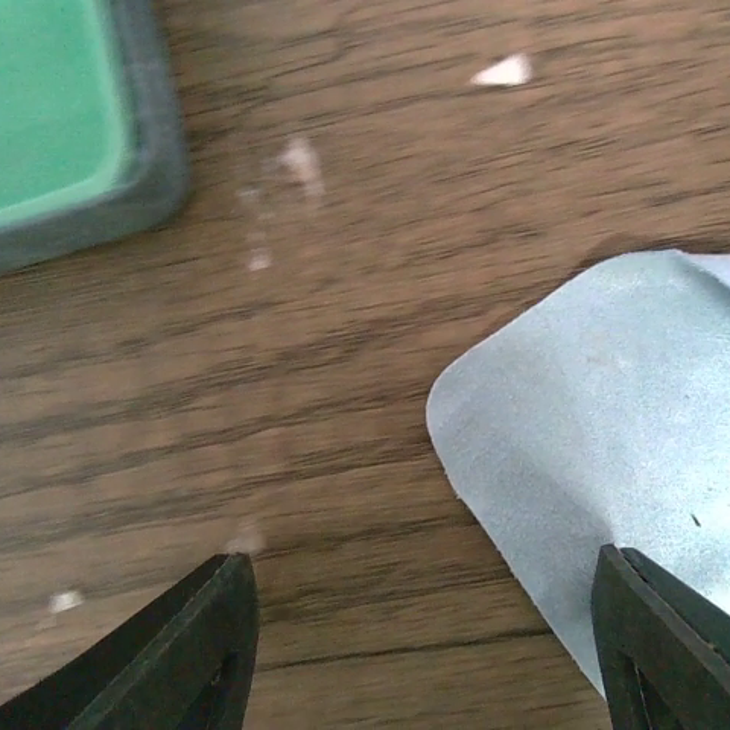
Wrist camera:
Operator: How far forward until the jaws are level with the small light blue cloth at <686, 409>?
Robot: 1.2 cm
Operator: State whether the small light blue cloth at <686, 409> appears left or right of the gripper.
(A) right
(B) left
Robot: A
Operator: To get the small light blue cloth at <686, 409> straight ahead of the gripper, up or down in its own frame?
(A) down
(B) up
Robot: B
